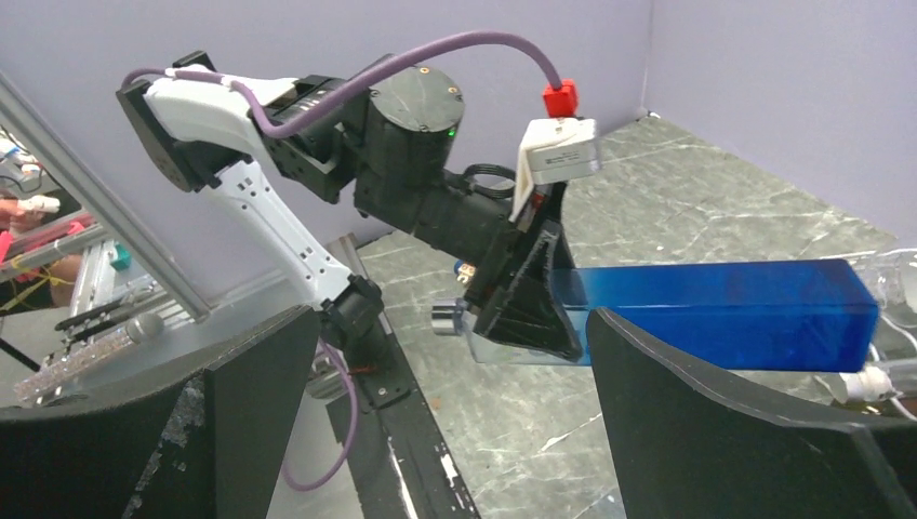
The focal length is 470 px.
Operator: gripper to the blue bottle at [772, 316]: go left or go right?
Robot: right
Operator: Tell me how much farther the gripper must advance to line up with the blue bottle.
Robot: 8.4 cm
